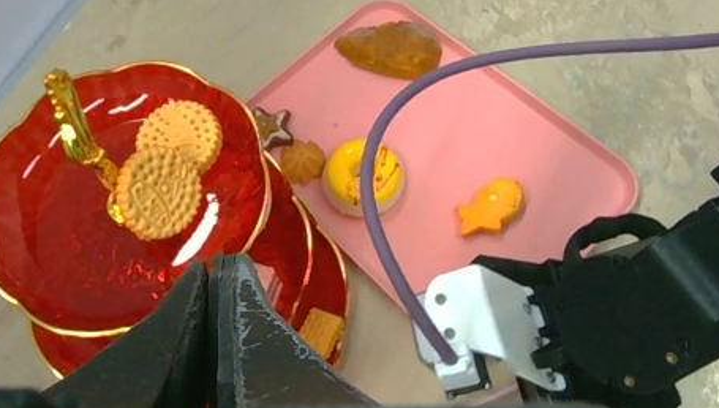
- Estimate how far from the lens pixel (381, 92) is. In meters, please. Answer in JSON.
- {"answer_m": 0.642}
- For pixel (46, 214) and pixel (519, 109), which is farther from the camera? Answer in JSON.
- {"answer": "pixel (519, 109)"}
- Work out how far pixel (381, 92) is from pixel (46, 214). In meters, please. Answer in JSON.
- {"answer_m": 0.365}
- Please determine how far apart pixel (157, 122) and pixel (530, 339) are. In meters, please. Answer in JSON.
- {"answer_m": 0.232}
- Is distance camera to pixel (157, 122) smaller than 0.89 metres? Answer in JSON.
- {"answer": true}
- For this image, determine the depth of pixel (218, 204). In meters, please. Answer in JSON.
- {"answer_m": 0.351}
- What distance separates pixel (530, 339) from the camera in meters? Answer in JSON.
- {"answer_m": 0.377}
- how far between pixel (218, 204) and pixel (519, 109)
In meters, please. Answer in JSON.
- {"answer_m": 0.361}
